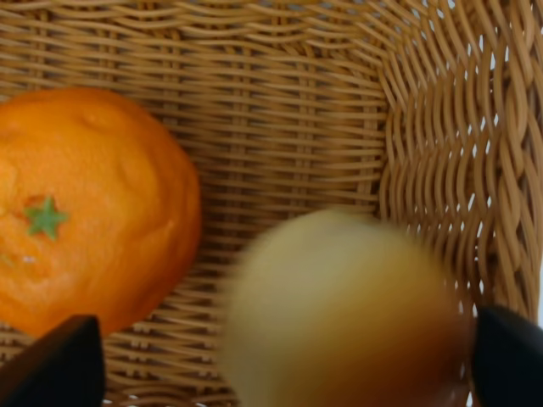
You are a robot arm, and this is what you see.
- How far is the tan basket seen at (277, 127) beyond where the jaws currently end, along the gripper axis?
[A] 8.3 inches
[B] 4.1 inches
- [B] 4.1 inches
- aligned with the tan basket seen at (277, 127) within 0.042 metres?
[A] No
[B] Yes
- [B] Yes
